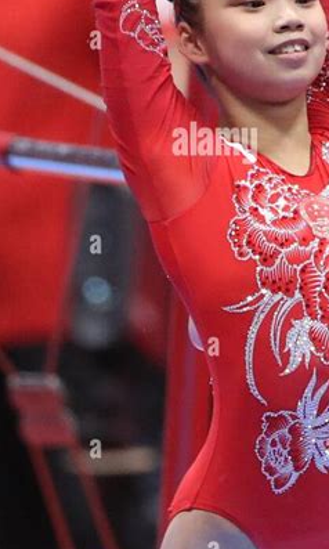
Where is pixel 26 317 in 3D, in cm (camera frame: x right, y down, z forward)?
(-21, 7, 579)

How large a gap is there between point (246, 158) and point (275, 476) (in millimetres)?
278

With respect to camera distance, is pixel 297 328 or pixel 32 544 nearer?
pixel 297 328

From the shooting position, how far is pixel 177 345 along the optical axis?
12.8ft

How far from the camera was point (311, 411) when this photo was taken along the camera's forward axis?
3.17 meters

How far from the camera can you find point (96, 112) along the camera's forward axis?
491 centimetres

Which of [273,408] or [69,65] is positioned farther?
[69,65]

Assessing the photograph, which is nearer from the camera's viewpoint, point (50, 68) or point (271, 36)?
point (271, 36)

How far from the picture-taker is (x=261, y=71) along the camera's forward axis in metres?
3.19

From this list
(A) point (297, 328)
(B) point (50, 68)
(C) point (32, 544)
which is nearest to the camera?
(A) point (297, 328)

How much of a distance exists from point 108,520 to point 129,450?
0.98 feet

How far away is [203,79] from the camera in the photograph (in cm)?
348

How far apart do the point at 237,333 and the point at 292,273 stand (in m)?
0.07

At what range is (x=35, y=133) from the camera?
5.41 meters

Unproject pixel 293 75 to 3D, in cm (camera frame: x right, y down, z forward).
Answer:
(11, -17, 318)

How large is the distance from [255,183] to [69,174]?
72 centimetres

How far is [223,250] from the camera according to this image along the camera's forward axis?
3149 mm

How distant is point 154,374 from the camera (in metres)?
6.26

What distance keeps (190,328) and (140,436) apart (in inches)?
102

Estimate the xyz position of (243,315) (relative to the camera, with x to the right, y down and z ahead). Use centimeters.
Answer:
(7, 4, 315)

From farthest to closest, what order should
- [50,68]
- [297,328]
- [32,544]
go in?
[32,544] > [50,68] > [297,328]

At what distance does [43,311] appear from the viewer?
19.0 feet

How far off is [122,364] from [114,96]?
2.87m
